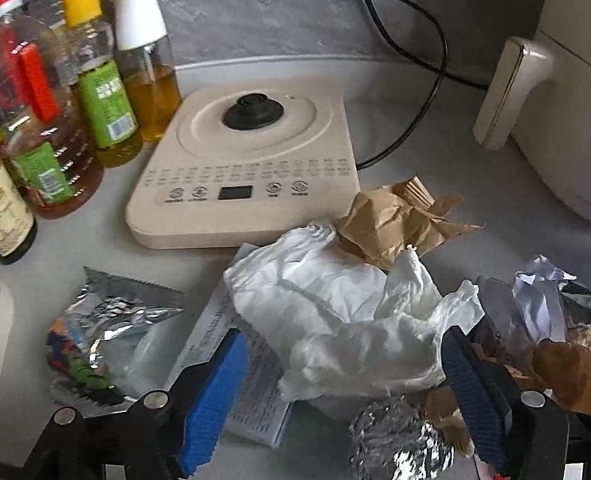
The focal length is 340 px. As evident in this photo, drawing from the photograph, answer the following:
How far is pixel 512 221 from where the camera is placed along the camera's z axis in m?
0.239

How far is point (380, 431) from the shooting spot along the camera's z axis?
12.3 centimetres

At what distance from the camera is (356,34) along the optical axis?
32.5 centimetres

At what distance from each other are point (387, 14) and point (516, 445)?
0.388 meters

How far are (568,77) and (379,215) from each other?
0.732 feet

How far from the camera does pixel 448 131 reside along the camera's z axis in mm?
324

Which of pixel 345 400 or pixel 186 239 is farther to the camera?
pixel 186 239

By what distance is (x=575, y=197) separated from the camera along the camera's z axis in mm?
225

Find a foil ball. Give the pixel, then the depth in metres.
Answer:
(401, 447), 0.112 metres

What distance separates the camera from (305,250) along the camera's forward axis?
18.0 cm

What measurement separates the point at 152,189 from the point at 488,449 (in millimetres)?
255

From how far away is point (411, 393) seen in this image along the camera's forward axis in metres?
0.126

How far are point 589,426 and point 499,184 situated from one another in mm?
263

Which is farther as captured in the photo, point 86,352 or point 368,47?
point 368,47

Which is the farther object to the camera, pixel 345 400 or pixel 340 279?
pixel 340 279

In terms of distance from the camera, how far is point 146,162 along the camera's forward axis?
317 millimetres

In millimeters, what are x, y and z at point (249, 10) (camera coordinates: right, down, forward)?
(-58, -246, 306)

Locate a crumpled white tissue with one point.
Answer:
[349,322]

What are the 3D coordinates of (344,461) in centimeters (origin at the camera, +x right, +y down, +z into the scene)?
(2.1, 11.1, 14.4)
